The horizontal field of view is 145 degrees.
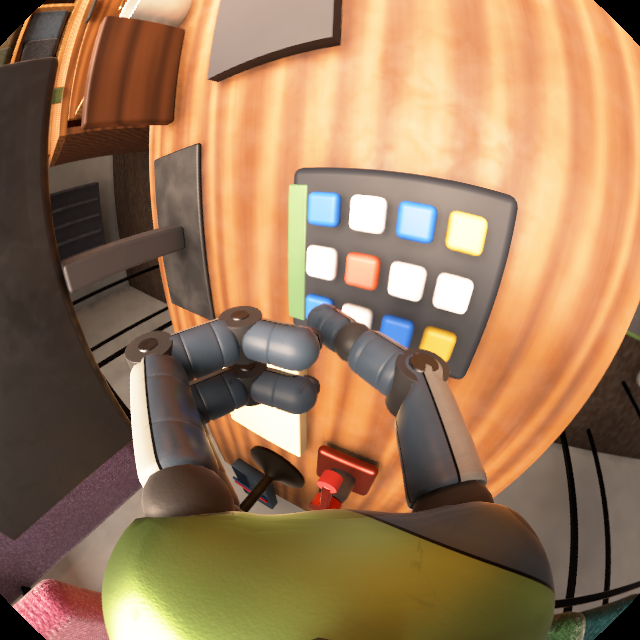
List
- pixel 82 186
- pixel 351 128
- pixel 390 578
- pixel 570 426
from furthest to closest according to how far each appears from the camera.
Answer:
pixel 82 186
pixel 570 426
pixel 351 128
pixel 390 578

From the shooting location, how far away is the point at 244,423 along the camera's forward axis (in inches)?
16.98

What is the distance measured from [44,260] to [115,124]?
192mm

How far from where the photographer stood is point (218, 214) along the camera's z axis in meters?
0.279

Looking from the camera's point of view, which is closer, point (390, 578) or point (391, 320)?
point (390, 578)

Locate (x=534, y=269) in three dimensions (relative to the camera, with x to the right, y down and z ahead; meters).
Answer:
(0.170, -0.040, 0.148)

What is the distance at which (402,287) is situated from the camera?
0.587ft

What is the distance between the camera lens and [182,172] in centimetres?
26.8

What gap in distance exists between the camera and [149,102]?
195mm

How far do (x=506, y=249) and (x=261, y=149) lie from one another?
0.786ft

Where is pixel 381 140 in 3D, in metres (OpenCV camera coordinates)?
(0.049, -0.144, 0.164)

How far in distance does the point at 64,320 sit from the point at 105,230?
285.5cm

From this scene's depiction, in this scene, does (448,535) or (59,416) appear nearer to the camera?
(448,535)

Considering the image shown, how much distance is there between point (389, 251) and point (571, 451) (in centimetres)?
163.8

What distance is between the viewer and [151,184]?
323mm

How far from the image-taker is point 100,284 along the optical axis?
2.064 meters

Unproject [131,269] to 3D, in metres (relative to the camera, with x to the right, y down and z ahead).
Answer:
(-2.076, -0.556, 2.220)

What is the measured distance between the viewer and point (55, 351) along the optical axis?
0.585ft

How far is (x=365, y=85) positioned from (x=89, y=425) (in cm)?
50.2

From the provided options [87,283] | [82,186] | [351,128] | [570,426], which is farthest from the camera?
[82,186]

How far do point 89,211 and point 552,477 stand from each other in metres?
3.857

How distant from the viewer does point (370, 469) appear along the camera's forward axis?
319 millimetres

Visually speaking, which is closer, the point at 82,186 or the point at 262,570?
the point at 262,570
